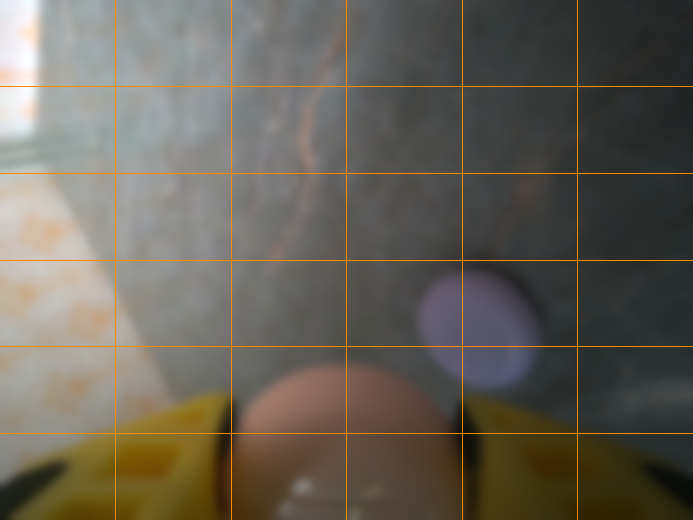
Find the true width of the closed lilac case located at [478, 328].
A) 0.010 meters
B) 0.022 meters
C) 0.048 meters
C) 0.048 meters

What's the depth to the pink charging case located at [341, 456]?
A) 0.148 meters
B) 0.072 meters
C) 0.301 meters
B) 0.072 meters

